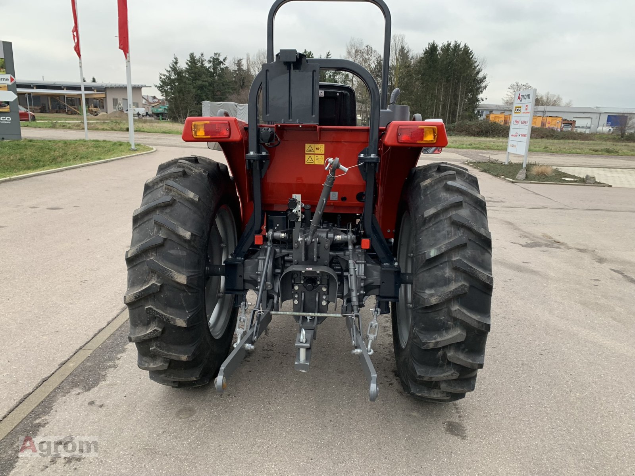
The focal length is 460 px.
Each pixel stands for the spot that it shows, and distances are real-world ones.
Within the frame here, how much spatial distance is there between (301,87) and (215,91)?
5429 cm

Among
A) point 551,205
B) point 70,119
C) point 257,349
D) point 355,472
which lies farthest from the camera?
point 70,119

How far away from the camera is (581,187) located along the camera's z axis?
14.3m

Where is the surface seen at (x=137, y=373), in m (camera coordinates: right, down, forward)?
(-1.31, 0.99, 3.36)

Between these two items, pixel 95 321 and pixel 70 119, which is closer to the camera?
pixel 95 321

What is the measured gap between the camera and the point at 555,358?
3.79m

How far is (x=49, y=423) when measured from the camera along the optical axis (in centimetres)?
276

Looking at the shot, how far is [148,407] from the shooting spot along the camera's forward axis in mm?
2959

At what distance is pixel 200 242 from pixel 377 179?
1.34 meters

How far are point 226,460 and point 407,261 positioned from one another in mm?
1810

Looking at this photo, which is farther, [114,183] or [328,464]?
[114,183]

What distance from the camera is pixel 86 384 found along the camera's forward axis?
3.19m

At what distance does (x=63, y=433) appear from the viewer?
8.81ft

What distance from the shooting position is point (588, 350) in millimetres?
3971

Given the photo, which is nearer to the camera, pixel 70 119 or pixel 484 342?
pixel 484 342

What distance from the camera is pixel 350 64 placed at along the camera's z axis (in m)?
3.06

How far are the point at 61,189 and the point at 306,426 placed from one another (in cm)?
980

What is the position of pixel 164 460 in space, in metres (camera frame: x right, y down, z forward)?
(-0.82, 1.20, 2.49)

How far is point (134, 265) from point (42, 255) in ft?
13.4

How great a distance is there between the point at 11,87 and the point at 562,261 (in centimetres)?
1974

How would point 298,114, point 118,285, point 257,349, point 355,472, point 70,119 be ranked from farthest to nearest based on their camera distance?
point 70,119 > point 118,285 > point 257,349 > point 298,114 > point 355,472

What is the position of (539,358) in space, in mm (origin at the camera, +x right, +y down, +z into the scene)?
(1820, 987, 3785)

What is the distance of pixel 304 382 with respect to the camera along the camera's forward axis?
329cm
